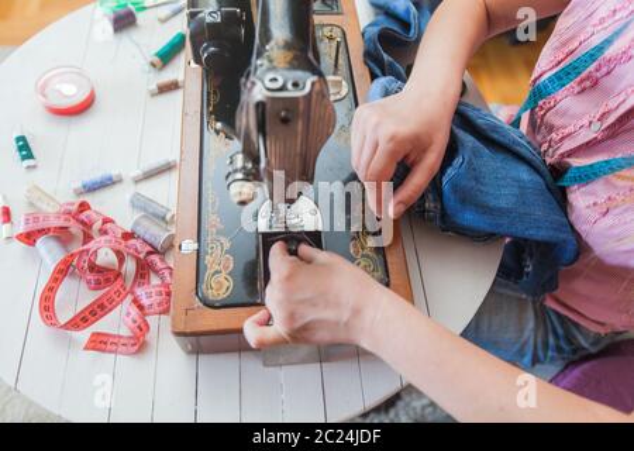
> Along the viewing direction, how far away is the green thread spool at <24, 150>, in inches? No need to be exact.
45 inches.
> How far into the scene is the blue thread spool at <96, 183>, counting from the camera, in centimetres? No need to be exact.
113 centimetres.
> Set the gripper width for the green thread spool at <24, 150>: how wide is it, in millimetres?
18 millimetres.
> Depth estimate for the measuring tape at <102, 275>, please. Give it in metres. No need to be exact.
1.06 metres.
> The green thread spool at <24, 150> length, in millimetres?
50 millimetres.
